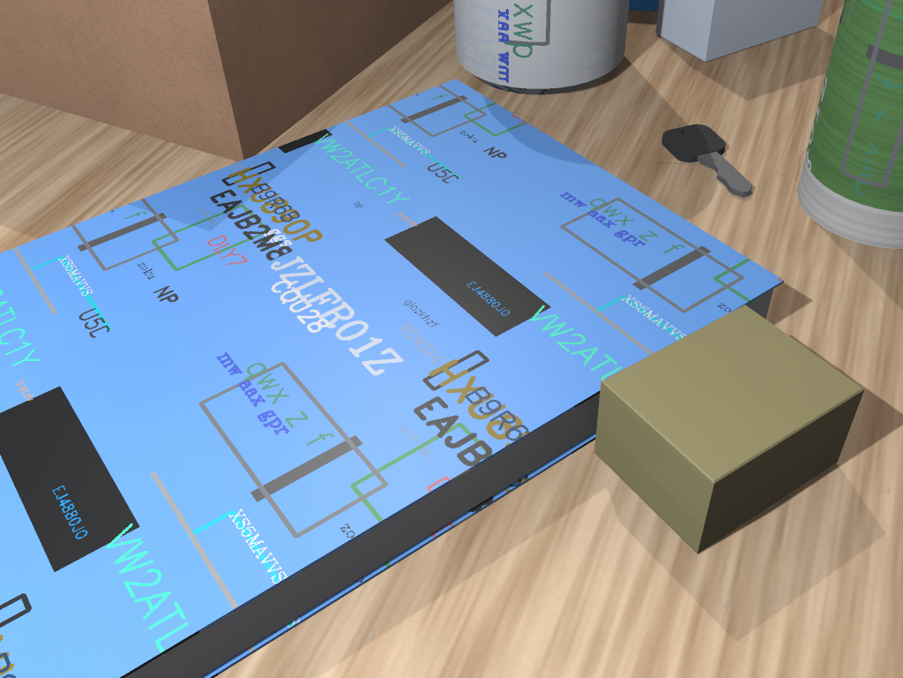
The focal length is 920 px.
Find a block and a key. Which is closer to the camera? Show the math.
Block: pixel (723, 424), depth ~ 22.2 cm
Key: pixel (706, 154), depth ~ 35.8 cm
Compare the depths: 22.2 < 35.8
Answer: block
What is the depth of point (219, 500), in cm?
22.3
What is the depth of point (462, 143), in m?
0.339
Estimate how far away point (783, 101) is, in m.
0.390
